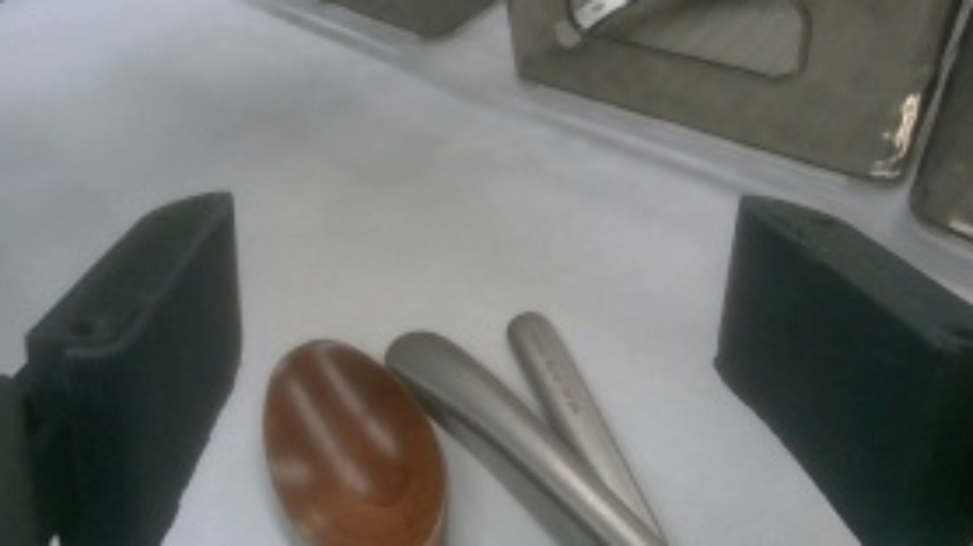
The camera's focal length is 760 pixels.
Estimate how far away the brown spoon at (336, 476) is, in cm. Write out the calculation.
Real size ≈ 4.3 cm
Edge pixels: (269, 480), (444, 470)
Apparent size = √((444 - 269)² + (480 - 470)²) = 175 px
Distance from the camera = focal length · real size / apparent size = 760 · 4.3 / 175 = 18.7 cm
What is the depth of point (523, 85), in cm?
32.0
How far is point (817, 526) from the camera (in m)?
0.17
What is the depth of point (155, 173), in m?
0.32
